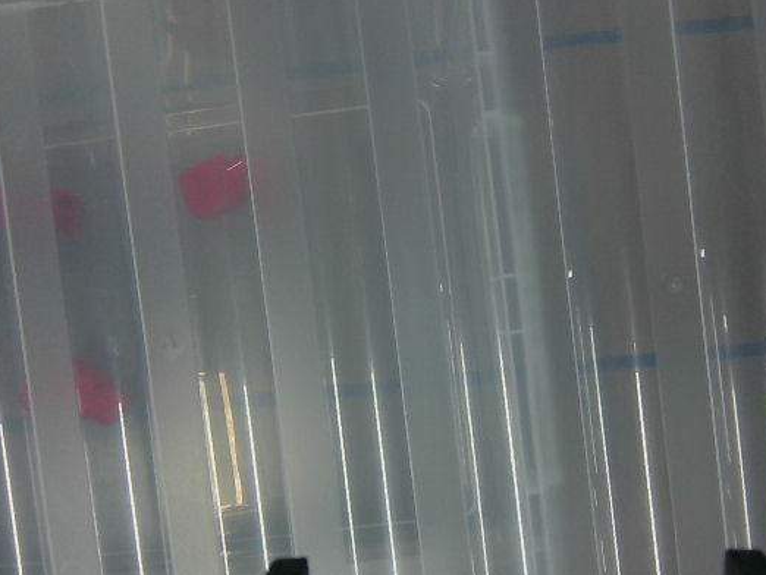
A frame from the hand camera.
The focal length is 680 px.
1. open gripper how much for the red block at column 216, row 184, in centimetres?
About 4.9 cm, judging by the image.
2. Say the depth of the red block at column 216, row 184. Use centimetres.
50.5 cm from the camera.
